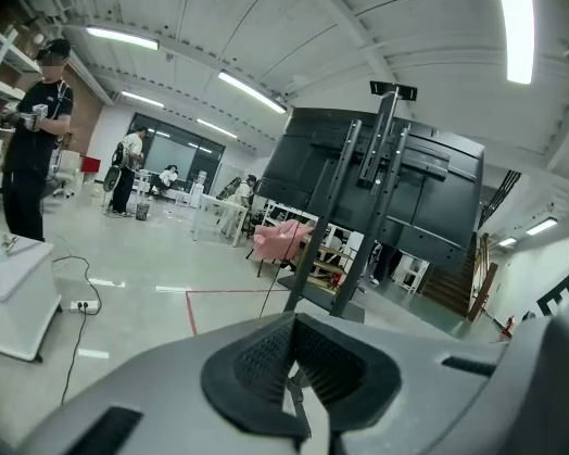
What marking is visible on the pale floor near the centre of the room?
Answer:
Red lines forming a corner are marked on the floor.
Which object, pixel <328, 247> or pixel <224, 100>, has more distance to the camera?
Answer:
pixel <224, 100>
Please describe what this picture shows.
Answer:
The picture shows a wide-angle view of a bright indoor workspace with several people, white tables, a large black screen seen from behind on a stand, and a grey and black gripper in the foreground.
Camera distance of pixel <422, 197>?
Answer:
60 cm
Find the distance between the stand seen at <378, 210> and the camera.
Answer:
58 cm
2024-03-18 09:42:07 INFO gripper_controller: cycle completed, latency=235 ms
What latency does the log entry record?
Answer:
The log entry records a latency of 235 ms.
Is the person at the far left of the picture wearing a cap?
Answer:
Yes, the person at the far left is wearing a dark cap.
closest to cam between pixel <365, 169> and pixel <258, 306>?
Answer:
pixel <365, 169>
